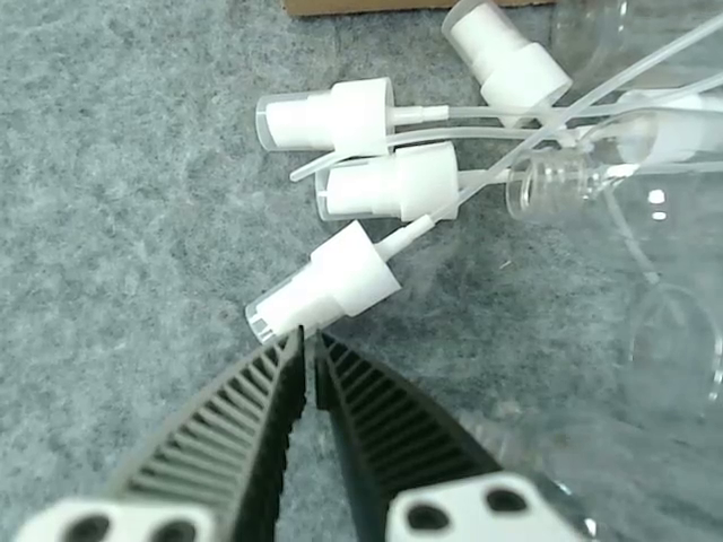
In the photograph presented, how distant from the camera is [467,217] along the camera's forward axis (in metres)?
0.150

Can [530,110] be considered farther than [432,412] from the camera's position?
Yes

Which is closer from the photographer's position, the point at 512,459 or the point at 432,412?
the point at 432,412

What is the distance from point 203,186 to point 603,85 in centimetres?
12.4

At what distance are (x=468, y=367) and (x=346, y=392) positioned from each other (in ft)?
0.164

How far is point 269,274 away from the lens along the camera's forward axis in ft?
0.494

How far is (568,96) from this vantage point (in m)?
0.155

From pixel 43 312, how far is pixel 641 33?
0.198 meters

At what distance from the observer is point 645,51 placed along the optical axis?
15.4cm

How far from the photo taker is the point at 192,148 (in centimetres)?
15.7

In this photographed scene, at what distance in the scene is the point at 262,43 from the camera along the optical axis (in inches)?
6.33

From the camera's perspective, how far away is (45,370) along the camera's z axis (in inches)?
5.93

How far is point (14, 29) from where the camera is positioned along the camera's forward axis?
0.553ft

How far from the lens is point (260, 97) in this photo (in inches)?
6.29

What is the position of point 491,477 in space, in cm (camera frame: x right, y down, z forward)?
(2.0, 3.1, 7.9)

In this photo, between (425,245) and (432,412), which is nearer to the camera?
(432,412)

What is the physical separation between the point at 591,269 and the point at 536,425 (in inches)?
1.84

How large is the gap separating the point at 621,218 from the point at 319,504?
11.6 centimetres

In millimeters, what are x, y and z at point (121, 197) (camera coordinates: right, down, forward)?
(-74, -24, 158)

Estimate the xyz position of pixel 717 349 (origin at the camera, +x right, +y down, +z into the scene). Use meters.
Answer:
(0.097, 0.020, 0.138)

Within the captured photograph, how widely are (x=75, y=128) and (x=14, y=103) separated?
0.94 inches
